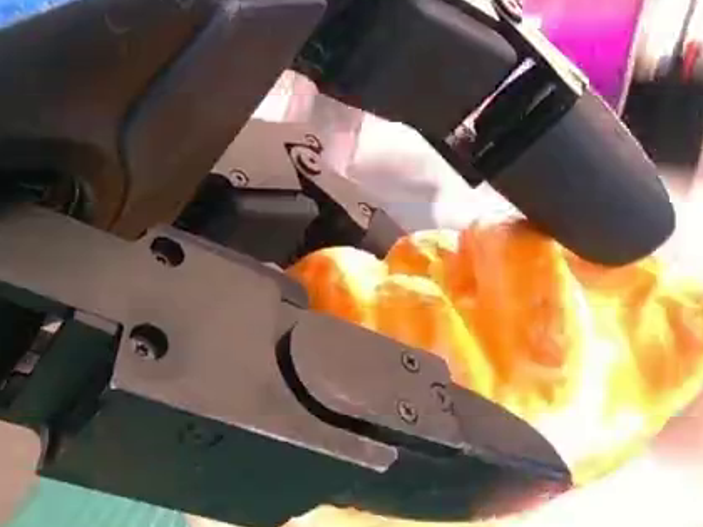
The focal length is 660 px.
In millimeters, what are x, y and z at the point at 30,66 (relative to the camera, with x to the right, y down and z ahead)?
(-27, -17, 53)

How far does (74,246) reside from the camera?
0.064m

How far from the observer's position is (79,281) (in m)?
0.063

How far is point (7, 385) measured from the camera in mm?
67

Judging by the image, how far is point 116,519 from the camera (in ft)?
1.156

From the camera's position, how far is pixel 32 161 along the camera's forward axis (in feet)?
0.200

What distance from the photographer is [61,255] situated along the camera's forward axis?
0.205ft

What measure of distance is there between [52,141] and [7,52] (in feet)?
0.036

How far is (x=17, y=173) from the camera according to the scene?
6.2 cm

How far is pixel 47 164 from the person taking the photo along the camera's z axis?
6.3cm

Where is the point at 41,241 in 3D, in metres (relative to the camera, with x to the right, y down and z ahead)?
(-0.030, -0.002, 0.062)

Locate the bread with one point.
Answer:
(559, 325)
